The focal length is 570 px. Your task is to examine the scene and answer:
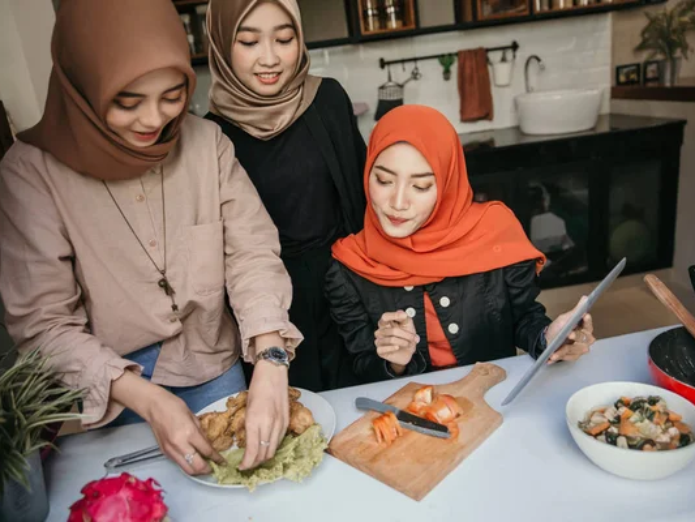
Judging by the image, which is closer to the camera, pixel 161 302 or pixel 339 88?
pixel 161 302

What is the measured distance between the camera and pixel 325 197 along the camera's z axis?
5.46 ft

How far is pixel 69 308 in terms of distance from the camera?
43.1 inches

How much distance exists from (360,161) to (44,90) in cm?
178

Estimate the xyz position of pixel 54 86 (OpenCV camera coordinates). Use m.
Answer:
(-0.59, -0.35, 1.13)

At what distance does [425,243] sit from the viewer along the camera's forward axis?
1.50m

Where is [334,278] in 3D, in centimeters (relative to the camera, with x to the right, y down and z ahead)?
(-4, 5, 158)

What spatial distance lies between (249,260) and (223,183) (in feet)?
0.60

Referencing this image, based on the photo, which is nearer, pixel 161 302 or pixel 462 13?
pixel 161 302

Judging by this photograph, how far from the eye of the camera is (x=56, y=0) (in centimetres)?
288

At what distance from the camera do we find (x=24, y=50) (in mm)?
2553

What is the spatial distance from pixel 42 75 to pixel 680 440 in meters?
2.83

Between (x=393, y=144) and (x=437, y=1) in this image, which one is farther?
(x=437, y=1)

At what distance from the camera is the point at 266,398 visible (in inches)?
39.1

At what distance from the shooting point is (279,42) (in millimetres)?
1470

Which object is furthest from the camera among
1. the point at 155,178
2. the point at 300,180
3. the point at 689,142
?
the point at 689,142

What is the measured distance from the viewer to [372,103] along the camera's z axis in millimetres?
3689

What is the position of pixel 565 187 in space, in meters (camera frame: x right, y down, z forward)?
(1.28, -0.43, 3.38)

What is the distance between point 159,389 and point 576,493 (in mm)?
677

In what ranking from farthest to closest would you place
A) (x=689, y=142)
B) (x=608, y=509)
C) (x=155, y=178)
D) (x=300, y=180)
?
(x=689, y=142)
(x=300, y=180)
(x=155, y=178)
(x=608, y=509)

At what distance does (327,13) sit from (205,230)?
2.66 metres

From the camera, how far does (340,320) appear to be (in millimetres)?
1571

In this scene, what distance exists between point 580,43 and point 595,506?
142 inches
